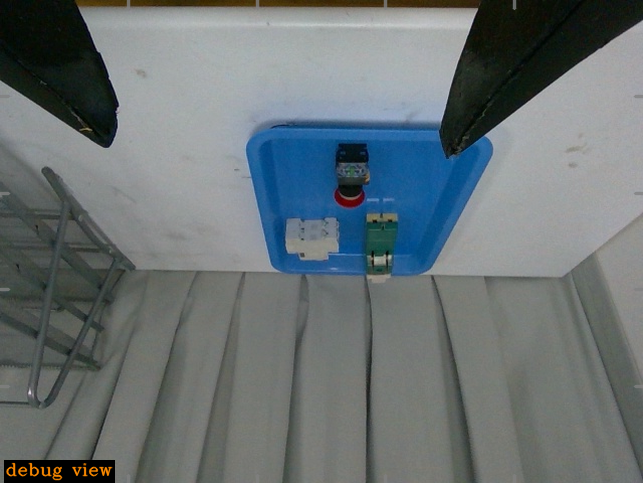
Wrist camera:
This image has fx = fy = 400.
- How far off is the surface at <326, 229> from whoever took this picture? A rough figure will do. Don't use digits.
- five hundred ninety-one millimetres
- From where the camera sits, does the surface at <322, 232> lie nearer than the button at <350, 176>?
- no
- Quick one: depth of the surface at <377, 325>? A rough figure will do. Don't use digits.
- six hundred ninety-four millimetres
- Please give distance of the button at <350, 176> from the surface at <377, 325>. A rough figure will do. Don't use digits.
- three hundred thirty-three millimetres
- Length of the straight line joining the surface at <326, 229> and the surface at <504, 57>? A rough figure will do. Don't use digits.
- five hundred nineteen millimetres
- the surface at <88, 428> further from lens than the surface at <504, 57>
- yes
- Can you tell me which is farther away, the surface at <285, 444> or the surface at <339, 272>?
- the surface at <339, 272>
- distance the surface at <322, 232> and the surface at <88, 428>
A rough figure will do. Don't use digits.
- four hundred fifty-four millimetres
